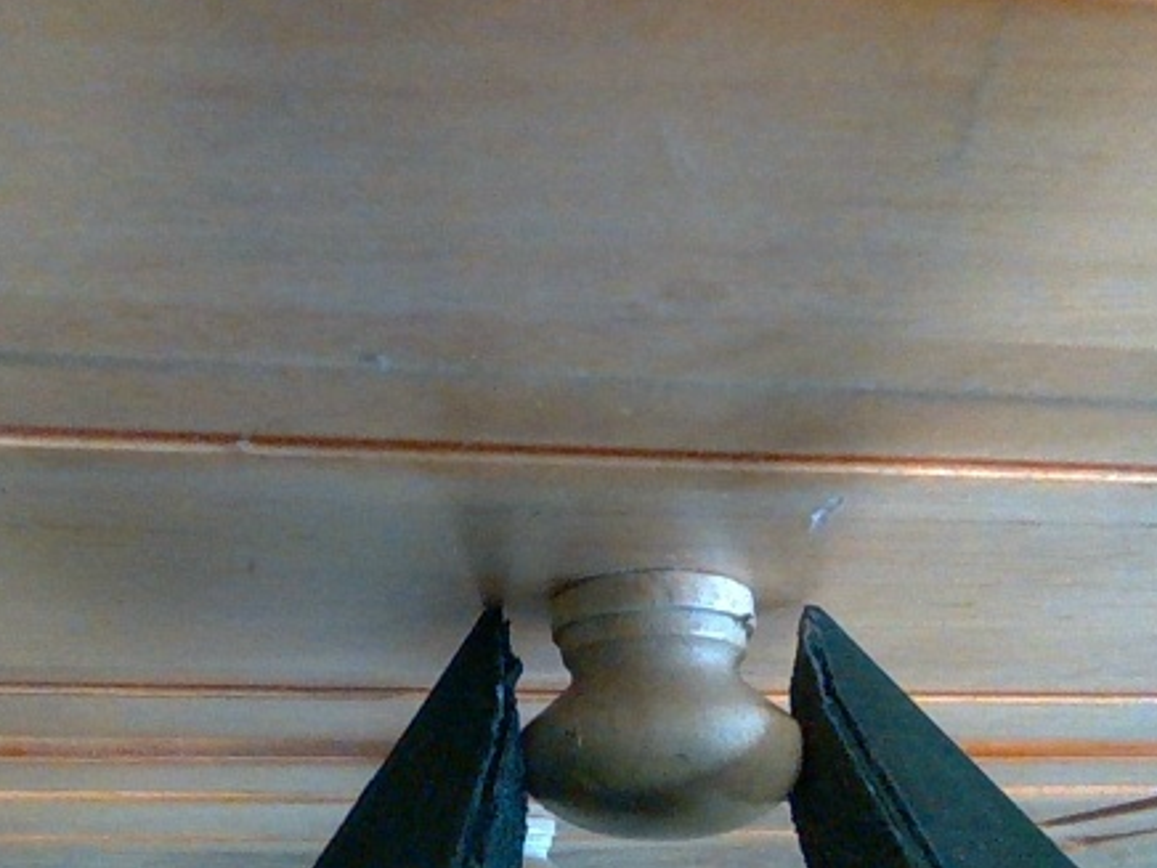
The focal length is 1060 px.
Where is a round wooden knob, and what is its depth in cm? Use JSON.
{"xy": [662, 715], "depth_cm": 8.3}
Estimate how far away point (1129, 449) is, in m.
0.069
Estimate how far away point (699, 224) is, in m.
0.052
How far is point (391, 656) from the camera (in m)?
0.107
